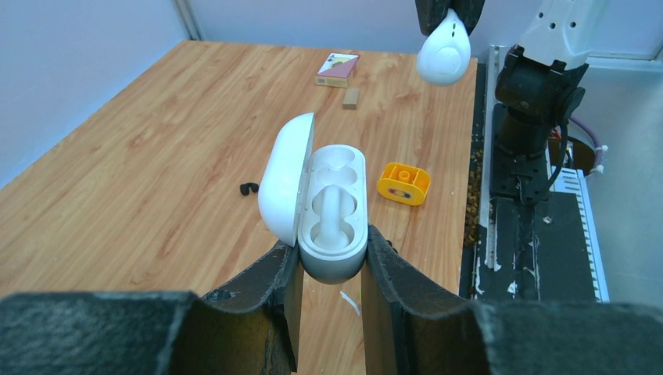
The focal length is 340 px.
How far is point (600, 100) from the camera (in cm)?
55.1
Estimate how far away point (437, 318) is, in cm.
4.3
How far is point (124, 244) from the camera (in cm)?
44.4
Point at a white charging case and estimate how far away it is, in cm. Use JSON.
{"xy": [311, 194], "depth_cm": 12.3}
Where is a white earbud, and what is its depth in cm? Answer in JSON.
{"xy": [442, 58], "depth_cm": 10.1}
